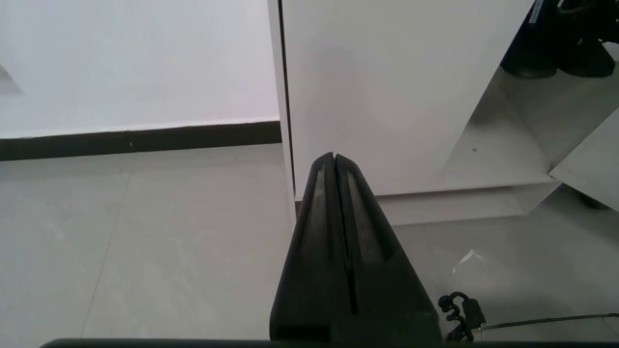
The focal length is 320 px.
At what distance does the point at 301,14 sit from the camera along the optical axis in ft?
0.856

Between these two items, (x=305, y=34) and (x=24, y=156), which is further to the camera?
(x=24, y=156)

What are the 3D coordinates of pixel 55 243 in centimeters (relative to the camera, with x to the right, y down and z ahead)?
(-45.1, 11.9, 55.5)

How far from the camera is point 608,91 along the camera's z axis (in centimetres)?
38.6

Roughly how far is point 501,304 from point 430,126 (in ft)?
1.101

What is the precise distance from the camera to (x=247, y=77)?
564mm

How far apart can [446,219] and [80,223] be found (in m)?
0.680

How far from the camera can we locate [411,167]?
17.37 inches

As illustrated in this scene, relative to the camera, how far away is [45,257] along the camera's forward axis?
0.540 m

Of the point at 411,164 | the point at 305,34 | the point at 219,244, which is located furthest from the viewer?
the point at 219,244

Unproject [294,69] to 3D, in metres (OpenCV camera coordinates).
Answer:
(-0.013, -0.103, 0.300)

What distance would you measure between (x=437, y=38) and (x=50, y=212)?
27.74 inches

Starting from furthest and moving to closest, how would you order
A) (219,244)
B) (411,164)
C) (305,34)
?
(219,244) > (411,164) > (305,34)

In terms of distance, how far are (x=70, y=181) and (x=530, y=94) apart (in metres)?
0.872

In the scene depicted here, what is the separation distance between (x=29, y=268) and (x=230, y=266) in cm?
34.4

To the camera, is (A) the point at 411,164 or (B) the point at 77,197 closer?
(A) the point at 411,164

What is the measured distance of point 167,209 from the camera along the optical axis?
1.945 ft

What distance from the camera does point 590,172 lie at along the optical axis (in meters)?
0.443

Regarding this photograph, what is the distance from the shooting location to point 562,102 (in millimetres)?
459

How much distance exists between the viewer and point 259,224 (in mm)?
576

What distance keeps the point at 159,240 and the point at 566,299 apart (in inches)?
27.33

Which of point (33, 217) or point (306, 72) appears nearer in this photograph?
point (306, 72)

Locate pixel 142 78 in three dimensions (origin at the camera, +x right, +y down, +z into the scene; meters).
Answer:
(-0.289, -0.171, 0.547)
